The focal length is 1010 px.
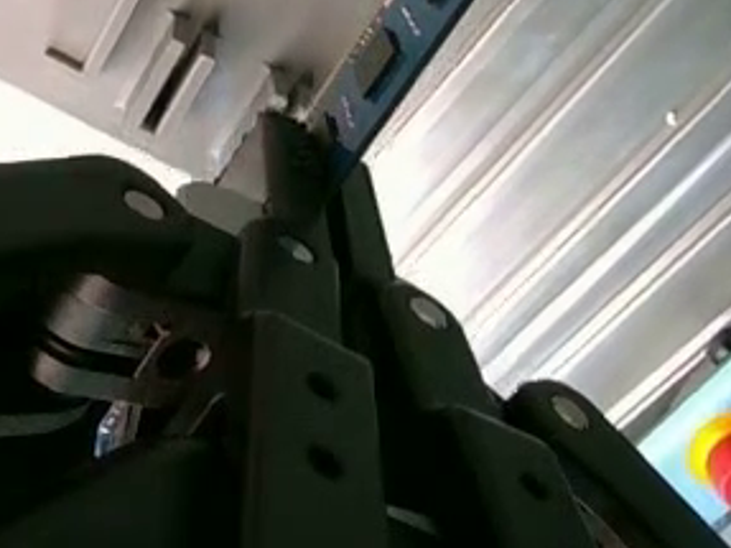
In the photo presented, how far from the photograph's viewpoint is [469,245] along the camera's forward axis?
1.237ft

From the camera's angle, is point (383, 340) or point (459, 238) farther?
point (459, 238)

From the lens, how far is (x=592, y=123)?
35.7cm

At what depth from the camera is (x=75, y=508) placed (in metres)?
0.08

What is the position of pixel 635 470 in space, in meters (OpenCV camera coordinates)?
(0.031, 0.023, 0.122)

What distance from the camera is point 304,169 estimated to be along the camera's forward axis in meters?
0.15

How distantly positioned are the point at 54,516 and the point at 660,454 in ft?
1.14

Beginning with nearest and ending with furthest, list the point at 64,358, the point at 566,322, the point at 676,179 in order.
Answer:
the point at 64,358, the point at 676,179, the point at 566,322

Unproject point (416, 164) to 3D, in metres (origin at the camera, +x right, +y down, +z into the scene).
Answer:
(0.017, -0.038, 0.357)

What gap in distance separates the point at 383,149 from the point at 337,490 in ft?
0.90

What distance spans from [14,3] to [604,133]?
20.2 cm

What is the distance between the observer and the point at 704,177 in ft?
1.23

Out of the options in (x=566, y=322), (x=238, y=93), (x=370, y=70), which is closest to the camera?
(x=370, y=70)

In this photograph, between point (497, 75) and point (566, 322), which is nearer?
point (497, 75)

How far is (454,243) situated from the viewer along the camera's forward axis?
0.38 metres

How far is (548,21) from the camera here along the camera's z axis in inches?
13.22

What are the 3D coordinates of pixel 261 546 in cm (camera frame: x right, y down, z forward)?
(-0.8, 2.0, 7.4)

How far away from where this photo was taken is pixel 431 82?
0.34 m

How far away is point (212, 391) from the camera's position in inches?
3.93

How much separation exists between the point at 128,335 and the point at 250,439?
3.3 centimetres

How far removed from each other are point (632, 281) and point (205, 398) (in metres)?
0.32

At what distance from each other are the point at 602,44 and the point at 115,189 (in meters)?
0.26

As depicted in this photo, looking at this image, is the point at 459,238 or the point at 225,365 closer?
the point at 225,365
